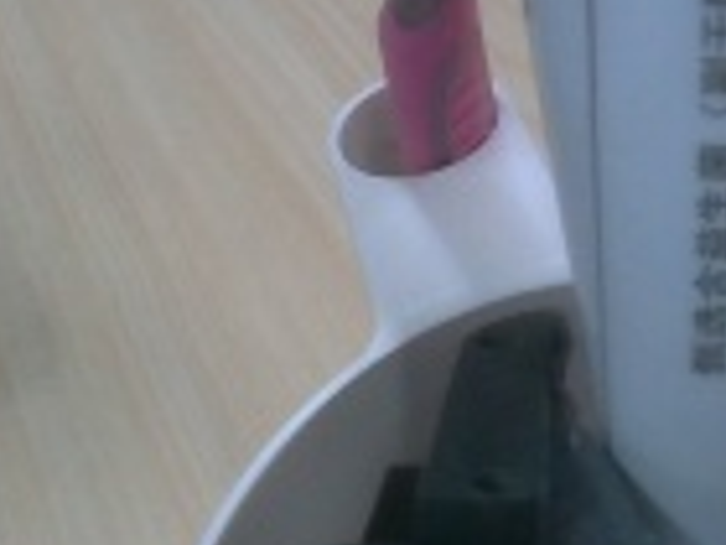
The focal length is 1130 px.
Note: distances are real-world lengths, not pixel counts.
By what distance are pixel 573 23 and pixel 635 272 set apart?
0.014 metres

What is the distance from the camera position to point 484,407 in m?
0.081

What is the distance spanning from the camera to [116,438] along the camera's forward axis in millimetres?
254

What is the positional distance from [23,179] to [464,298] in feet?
0.822

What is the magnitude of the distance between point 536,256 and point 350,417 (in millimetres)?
28

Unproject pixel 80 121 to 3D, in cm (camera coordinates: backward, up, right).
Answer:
(-34.3, 4.2, -7.7)

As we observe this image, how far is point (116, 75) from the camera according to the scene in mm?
356

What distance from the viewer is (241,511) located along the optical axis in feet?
0.291

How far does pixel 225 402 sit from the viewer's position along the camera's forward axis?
252mm

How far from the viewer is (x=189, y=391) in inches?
10.13

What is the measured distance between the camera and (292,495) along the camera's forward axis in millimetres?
92

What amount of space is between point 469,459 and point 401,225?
5.5 centimetres

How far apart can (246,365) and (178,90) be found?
114 mm

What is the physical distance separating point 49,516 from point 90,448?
1.7 centimetres

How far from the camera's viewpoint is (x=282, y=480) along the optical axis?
91 mm

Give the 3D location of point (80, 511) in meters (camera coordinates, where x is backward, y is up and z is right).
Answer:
(-0.243, -0.049, -0.056)

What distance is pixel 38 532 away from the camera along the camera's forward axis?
0.795ft

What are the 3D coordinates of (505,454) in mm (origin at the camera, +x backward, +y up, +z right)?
(-74, -12, 10)
